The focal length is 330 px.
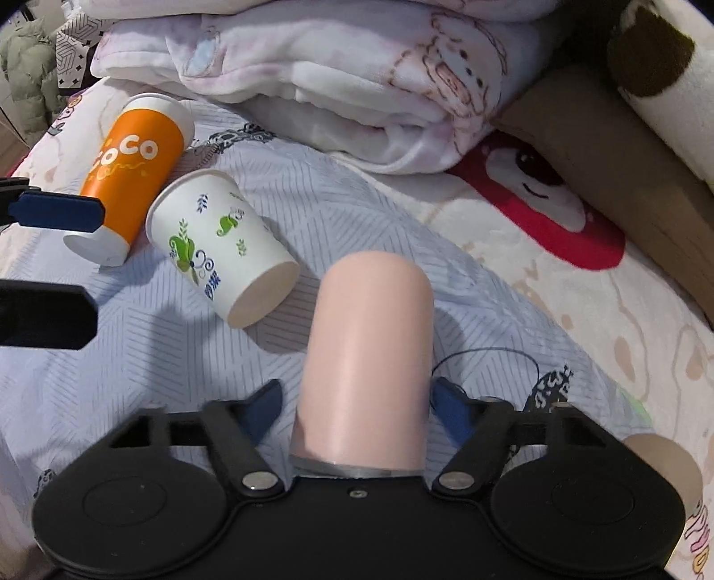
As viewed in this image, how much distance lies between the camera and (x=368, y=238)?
0.22 m

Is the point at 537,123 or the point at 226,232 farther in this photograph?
the point at 537,123

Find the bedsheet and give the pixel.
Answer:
(134,357)

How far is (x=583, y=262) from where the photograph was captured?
235mm

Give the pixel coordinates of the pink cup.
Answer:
(366, 357)

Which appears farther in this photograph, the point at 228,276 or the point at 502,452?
the point at 228,276

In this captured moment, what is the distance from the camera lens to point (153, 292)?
8.35 inches

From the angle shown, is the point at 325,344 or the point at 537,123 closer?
the point at 325,344

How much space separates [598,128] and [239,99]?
317 mm

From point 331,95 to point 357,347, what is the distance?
17.8cm

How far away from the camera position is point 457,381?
185 mm

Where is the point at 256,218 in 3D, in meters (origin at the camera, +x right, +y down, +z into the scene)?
(-0.057, -0.051, 0.176)

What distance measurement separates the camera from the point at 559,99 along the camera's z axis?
7.78 inches

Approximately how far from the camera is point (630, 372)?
0.649 feet

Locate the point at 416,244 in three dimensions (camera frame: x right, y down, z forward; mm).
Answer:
(39, -44, 217)

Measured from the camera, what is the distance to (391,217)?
226mm

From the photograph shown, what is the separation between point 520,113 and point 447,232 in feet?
0.41

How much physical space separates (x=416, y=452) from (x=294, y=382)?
0.10 meters

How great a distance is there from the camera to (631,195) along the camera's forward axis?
7.73 inches
